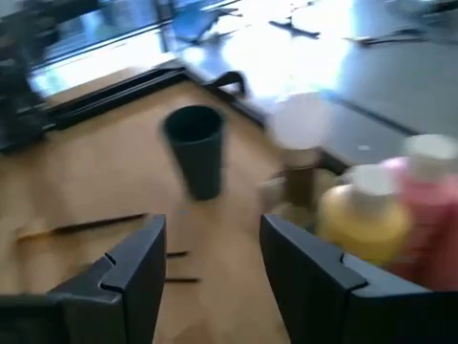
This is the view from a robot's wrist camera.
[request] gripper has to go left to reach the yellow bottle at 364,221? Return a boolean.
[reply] False
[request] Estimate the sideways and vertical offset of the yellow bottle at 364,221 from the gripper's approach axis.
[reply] 9.6 centimetres right, 3.9 centimetres down
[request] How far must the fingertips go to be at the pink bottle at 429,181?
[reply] 16.2 centimetres
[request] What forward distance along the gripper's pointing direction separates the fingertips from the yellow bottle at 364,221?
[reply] 6.9 centimetres
